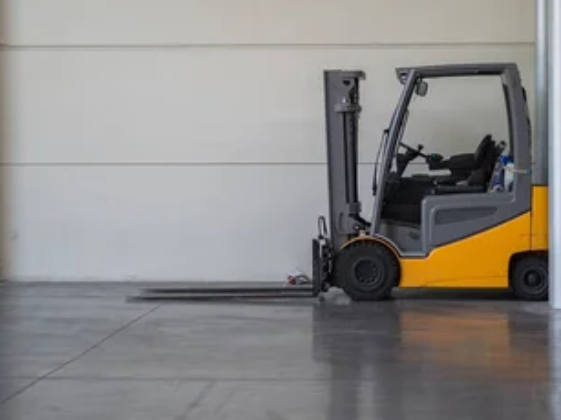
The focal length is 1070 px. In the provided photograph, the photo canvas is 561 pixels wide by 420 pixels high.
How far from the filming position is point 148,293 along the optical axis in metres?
11.0

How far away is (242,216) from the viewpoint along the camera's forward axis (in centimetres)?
1248

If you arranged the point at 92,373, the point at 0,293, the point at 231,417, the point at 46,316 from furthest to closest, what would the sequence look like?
the point at 0,293
the point at 46,316
the point at 92,373
the point at 231,417

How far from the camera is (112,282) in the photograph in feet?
41.5

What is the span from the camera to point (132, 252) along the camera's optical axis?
499 inches

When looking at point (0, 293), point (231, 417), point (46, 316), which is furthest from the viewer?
point (0, 293)

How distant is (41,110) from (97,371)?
6.23 meters

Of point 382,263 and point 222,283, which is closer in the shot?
point 382,263

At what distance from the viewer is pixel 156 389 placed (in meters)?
6.52

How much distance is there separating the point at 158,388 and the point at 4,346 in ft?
7.15

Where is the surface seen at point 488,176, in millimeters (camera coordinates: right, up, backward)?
(2049, 333, -10461)

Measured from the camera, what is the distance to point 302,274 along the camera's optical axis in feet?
40.5

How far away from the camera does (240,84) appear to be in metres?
12.4

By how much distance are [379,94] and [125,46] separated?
2996 millimetres

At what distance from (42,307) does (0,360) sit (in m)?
2.93

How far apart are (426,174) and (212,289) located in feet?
8.40

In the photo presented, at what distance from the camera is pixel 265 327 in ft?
29.3

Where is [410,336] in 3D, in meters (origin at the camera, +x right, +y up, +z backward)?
(1.01, -0.99, -8.34)

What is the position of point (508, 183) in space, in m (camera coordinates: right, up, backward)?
(2.18, 0.25, -10.15)

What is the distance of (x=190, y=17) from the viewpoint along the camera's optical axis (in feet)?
40.9

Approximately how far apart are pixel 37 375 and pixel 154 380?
0.82m

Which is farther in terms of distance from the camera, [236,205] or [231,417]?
[236,205]

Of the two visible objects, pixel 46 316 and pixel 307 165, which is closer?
pixel 46 316
